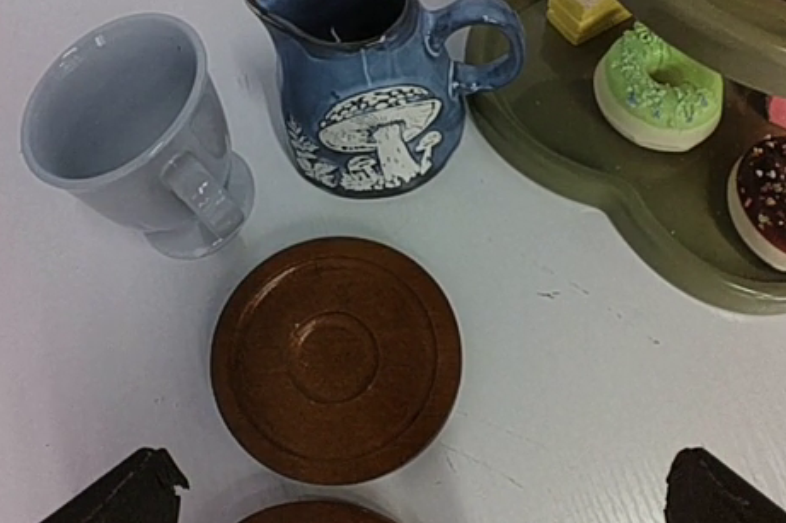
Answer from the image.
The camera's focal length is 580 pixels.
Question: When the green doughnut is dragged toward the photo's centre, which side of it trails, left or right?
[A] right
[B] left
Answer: A

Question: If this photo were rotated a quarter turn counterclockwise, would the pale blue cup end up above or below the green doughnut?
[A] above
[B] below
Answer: B

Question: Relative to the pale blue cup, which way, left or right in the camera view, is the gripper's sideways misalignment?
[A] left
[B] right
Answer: B

